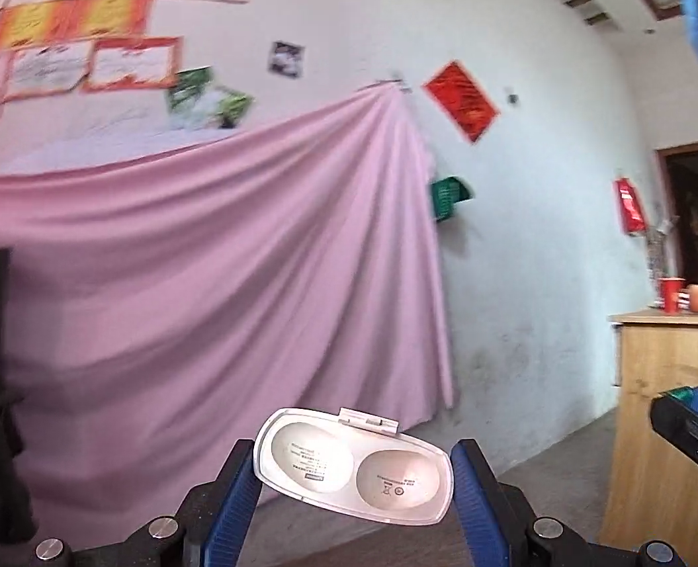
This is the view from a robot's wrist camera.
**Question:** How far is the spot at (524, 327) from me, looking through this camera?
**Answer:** 1.612 meters

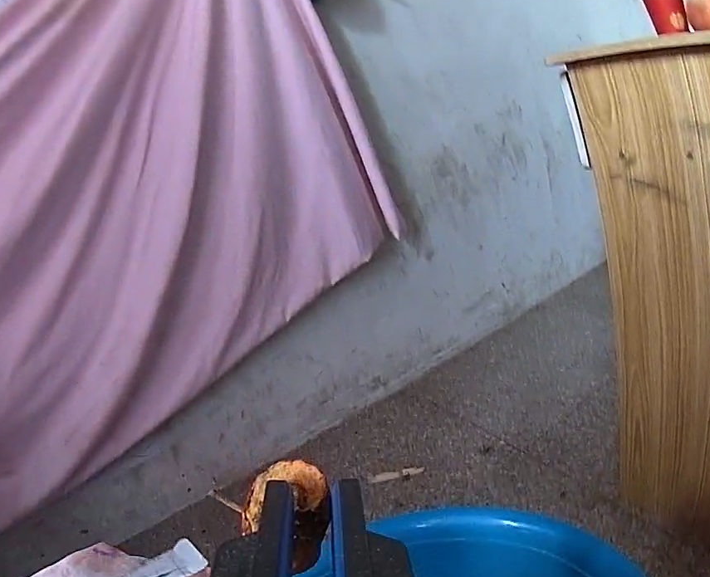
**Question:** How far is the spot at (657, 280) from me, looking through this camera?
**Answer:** 0.562 meters

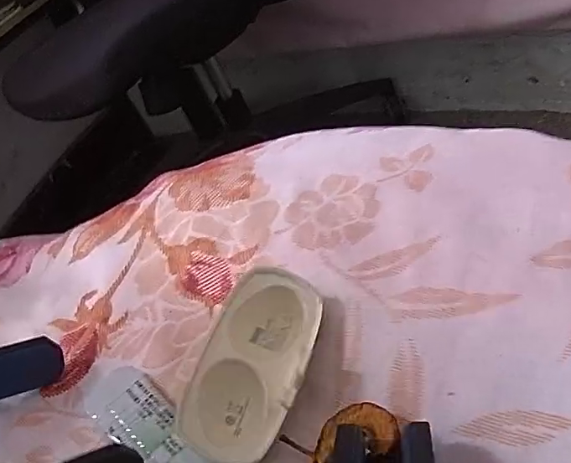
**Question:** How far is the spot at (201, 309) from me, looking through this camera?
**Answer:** 0.171 meters

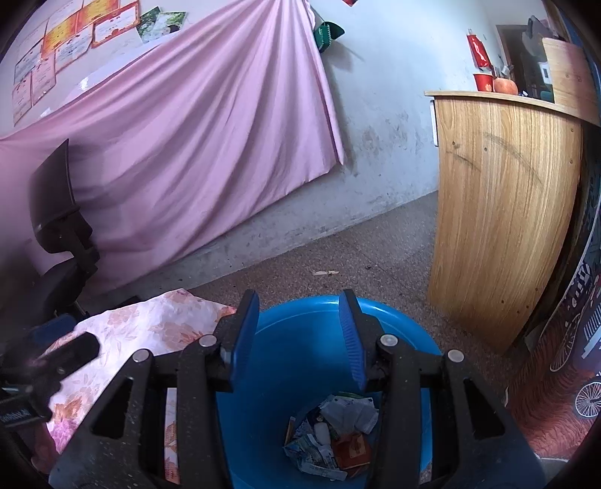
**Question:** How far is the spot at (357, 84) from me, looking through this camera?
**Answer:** 1.026 meters

